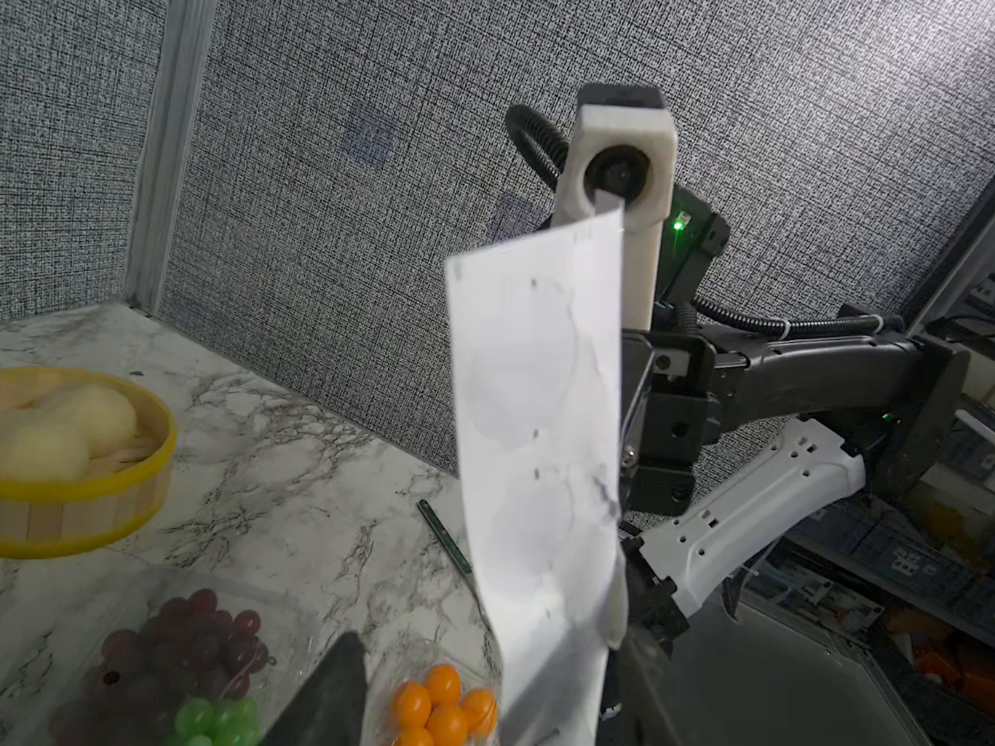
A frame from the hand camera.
Operator: Tell me the along-axis distance from the gripper's tips to the sheet at pixel (541,422). Measure in centimetres.
Robot: Approximately 1.0cm
Operator: How far left/right must the TCP travel to sit in line with the sheet at pixel (541,422)? Measure in centimetres.
Robot: Right 1.0cm
